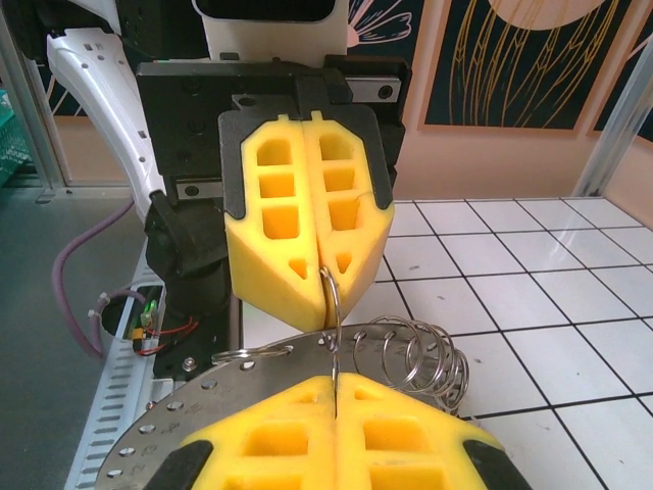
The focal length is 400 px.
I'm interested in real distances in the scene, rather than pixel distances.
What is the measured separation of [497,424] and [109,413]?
355 millimetres

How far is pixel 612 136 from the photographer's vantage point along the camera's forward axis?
0.778 meters

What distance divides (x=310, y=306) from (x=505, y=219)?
2.162ft

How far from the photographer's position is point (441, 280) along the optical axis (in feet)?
1.780

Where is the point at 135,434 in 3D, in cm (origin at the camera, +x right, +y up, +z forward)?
(-5.5, -5.4, 11.6)

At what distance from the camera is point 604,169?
814 mm

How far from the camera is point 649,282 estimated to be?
575mm

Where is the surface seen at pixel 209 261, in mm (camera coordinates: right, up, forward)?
(-110, -12, 381)

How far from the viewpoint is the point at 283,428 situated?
0.232 feet

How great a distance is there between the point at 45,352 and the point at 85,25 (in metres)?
0.321

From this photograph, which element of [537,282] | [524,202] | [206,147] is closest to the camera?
[206,147]

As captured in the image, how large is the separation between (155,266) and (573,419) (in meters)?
0.429

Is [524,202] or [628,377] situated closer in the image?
[628,377]

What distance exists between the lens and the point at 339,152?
0.132m

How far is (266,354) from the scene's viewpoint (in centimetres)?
11.2

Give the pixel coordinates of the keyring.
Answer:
(245,354)

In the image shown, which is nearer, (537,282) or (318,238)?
(318,238)

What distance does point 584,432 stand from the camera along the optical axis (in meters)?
0.378
